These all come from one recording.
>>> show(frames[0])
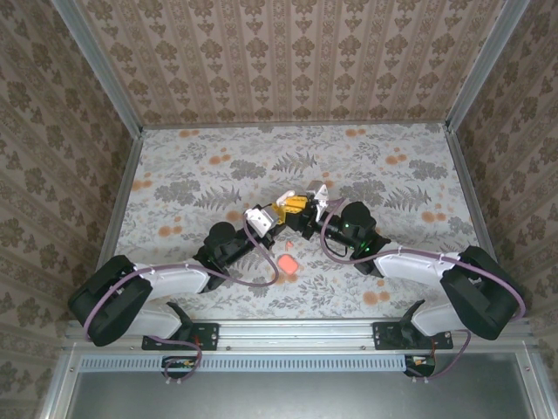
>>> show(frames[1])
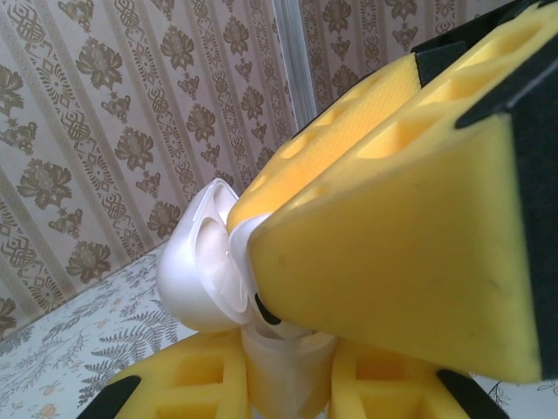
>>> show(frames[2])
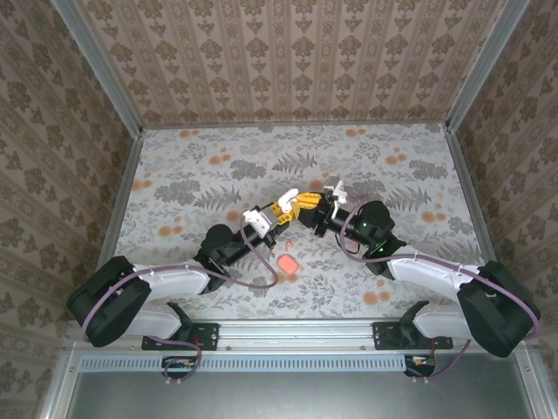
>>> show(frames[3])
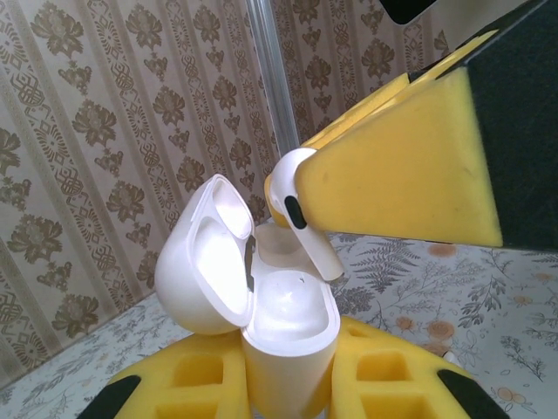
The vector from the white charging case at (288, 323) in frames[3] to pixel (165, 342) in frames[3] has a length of 44.5 cm.
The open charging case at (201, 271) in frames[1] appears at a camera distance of 6.1 cm.
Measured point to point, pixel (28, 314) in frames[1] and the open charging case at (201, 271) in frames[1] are 57.3 cm apart.
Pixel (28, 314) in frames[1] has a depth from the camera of 48.8 cm.
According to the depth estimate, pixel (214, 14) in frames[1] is 63.9 cm from the camera.
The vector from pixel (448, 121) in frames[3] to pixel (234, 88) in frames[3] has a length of 74.8 cm.
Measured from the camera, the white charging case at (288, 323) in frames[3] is 7.2 cm away.
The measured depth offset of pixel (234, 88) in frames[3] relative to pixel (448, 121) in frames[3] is 69.1 cm.
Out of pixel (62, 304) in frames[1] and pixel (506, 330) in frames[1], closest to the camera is pixel (506, 330) in frames[1].
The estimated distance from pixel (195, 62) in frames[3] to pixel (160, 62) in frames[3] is 7.9 cm.
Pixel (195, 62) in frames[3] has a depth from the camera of 67.3 cm.
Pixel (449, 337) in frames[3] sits 36.0 cm from the camera.
